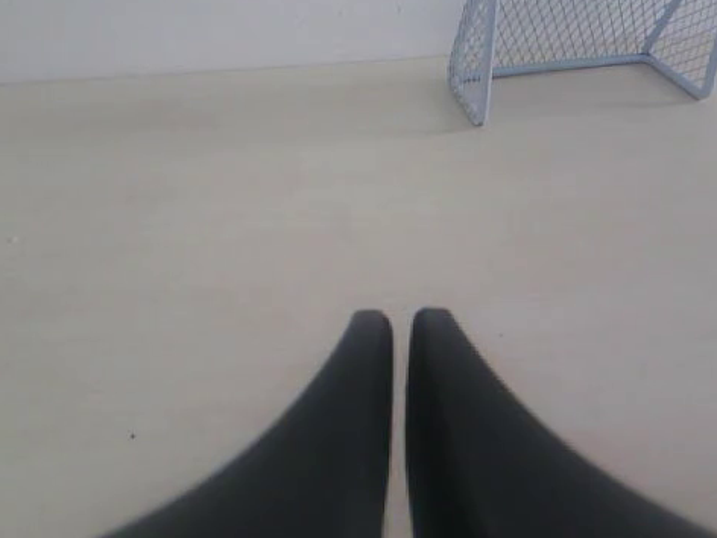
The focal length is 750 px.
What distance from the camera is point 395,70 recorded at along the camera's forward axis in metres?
0.686

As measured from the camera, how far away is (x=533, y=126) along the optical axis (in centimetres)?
57.6

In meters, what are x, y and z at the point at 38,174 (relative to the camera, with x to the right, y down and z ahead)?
(-0.230, -0.069, 0.554)

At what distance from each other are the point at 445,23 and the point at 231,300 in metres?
0.387

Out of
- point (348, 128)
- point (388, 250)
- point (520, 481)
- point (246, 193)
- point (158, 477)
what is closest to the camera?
point (520, 481)

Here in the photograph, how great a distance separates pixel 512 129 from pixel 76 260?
1.071 ft

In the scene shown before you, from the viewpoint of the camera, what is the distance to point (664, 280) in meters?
0.417

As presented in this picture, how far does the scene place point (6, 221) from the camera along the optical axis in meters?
0.506

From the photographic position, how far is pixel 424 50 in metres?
0.701

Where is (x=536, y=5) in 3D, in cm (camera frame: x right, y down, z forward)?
(15.8, -23.4, 64.1)

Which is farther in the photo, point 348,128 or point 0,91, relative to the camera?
point 0,91

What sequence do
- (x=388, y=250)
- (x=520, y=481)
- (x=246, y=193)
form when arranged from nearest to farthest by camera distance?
1. (x=520, y=481)
2. (x=388, y=250)
3. (x=246, y=193)

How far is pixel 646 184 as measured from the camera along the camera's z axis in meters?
0.499

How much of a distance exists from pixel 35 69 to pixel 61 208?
230 millimetres

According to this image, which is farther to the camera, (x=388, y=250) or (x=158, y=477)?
(x=388, y=250)

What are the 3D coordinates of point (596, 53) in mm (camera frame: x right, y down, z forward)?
(222, -201, 676)

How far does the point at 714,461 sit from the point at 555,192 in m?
0.220

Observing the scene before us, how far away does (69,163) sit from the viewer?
0.565 metres

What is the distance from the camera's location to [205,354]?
39.7 cm

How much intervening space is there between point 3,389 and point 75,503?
8.7 cm

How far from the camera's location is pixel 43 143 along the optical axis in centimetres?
59.1

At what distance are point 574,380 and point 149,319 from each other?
0.747 feet

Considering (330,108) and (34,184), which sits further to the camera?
(330,108)
